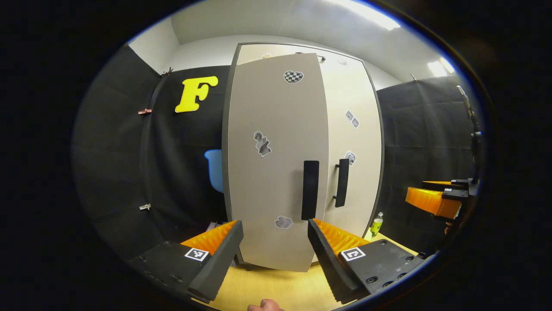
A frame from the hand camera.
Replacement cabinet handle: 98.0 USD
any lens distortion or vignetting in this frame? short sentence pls Yes, it's a strong fisheye view with black around the round image edge.
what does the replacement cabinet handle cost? The replacement cabinet handle costs 98.0 USD.
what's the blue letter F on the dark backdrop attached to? The letter F is yellow, not blue, and it's on the black curtain-like backdrop.
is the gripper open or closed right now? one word Open
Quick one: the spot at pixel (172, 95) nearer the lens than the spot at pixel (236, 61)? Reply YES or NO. NO
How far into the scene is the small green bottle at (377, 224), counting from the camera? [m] ~0.561 m
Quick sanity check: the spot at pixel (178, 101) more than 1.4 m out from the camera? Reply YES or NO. NO
